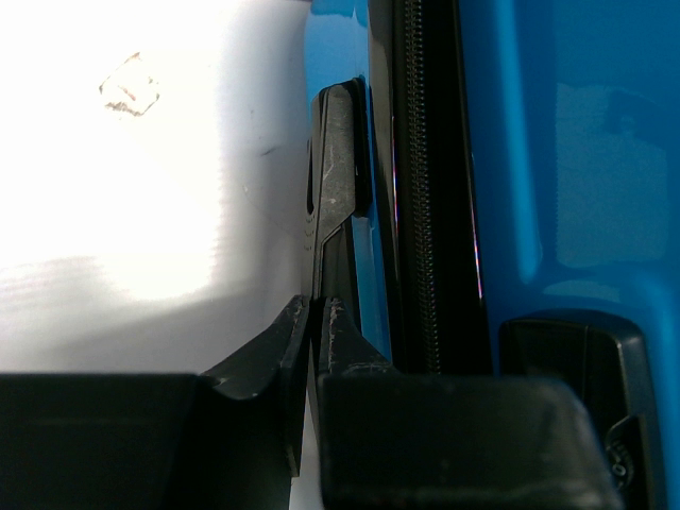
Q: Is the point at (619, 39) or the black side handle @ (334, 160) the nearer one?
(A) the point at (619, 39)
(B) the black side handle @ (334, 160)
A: A
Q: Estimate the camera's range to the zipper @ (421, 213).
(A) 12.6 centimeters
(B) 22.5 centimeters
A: A
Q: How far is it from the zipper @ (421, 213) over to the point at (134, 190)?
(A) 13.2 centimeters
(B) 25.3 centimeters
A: A
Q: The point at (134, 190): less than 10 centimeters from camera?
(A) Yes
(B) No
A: B
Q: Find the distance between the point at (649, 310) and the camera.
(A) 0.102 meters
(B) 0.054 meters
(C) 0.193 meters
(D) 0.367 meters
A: A
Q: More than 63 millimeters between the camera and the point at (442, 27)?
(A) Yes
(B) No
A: A
